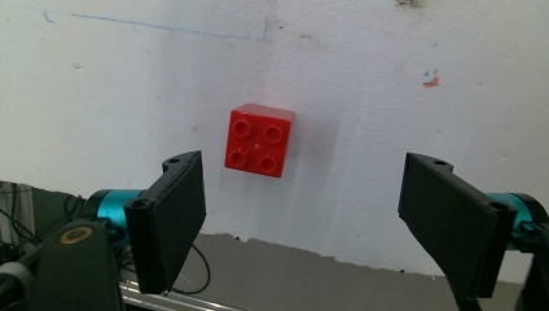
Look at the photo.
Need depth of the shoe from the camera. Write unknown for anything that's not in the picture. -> unknown
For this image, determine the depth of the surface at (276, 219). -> 20.0 cm
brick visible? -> yes
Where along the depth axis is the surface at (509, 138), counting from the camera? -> 17.0 cm
